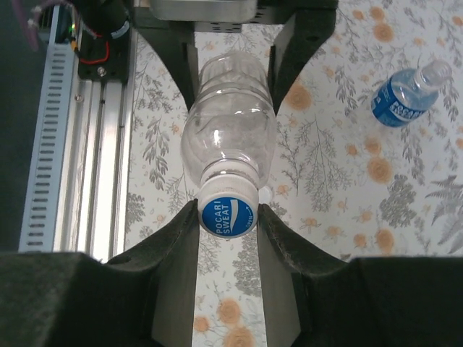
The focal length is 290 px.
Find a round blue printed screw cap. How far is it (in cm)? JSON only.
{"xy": [227, 216], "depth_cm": 13.8}
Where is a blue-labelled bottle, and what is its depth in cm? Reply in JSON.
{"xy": [409, 93], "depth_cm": 33.3}
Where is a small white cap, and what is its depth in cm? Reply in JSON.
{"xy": [227, 195], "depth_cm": 13.5}
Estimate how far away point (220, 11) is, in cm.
10.7
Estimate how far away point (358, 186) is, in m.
0.434
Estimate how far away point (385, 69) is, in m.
0.492
